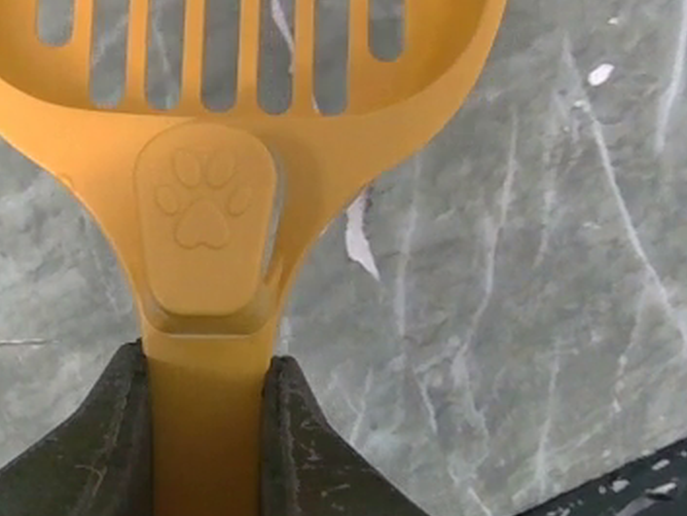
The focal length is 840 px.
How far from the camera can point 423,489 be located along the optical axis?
0.284 metres

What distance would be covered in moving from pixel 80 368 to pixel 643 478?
0.652ft

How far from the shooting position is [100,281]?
236mm

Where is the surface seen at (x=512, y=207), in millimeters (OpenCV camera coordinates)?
(51, -15, 265)

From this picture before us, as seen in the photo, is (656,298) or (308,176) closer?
(308,176)

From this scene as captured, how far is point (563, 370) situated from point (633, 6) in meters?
0.115

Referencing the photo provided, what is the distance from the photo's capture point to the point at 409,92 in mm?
153

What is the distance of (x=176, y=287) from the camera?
12.0 cm

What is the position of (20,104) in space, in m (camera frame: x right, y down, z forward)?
(-0.052, -0.025, 0.130)

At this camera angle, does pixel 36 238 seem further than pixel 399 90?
Yes

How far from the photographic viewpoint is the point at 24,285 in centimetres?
23.1

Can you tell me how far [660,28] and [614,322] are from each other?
9.3 cm

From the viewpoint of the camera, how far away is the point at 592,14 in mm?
254

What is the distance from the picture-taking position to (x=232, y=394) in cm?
12.0

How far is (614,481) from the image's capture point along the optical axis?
0.997ft

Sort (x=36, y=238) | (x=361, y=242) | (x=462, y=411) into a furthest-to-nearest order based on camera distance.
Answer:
(x=462, y=411)
(x=361, y=242)
(x=36, y=238)

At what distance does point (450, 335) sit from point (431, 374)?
1.4 cm

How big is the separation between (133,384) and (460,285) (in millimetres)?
165

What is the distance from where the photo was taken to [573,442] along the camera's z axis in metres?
0.295

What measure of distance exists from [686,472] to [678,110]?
0.425ft

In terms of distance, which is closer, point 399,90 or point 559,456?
point 399,90

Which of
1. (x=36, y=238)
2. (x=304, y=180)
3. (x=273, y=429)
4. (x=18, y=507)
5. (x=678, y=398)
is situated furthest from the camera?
(x=678, y=398)

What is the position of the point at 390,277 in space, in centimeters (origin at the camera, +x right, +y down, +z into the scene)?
(1.4, 0.6, 26.0)
